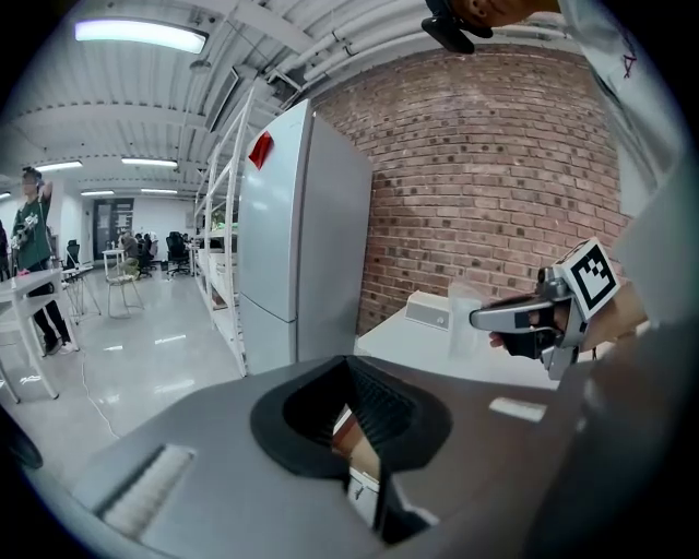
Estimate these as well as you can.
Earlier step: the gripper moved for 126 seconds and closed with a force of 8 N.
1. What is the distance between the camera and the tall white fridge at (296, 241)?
543 mm
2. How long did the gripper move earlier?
126 seconds
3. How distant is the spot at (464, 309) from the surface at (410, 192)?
852 mm
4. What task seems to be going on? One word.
Grasping
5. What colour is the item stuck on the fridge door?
Red
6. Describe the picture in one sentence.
A wide-angle view from a gripper shows a person with a marker-tagged device on their hand near a white table, with a tall fridge, a brick wall and an open office around them.
